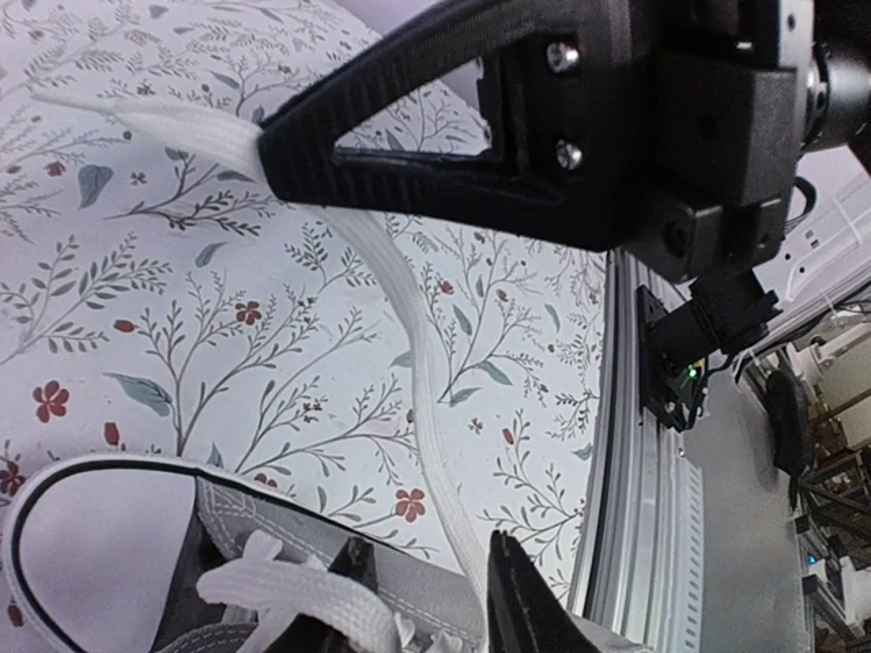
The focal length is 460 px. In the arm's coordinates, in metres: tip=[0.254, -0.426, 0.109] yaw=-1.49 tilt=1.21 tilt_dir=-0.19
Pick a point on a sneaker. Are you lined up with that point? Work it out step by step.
Sneaker: pixel (134, 554)
Where the gripper would land, going straight down: (286, 583)
Gap right in the image ≈ -0.061 m
Gap up in the image ≈ -0.006 m (as if seen from straight overhead; perspective puts the point's pixel above the landing spot)
Image right, in the arm's axes = (cos(yaw), sin(yaw)) = (cos(-1.49), sin(-1.49)) = (0.081, -0.997)
Image up, in the arm's axes = (-sin(yaw), cos(yaw)) = (0.997, 0.081)
Move = gap right × image right + gap up × image up = -0.061 × (0.081, -0.997) + (-0.006) × (0.997, 0.081) = (-0.011, 0.060) m
Target = tip + move = (0.254, -0.426) + (-0.011, 0.060) = (0.243, -0.366) m
Length of the move = √((-0.011)² + 0.060²) = 0.061 m
Lined up (within 0.02 m)? 0.061 ≥ 0.02, so no
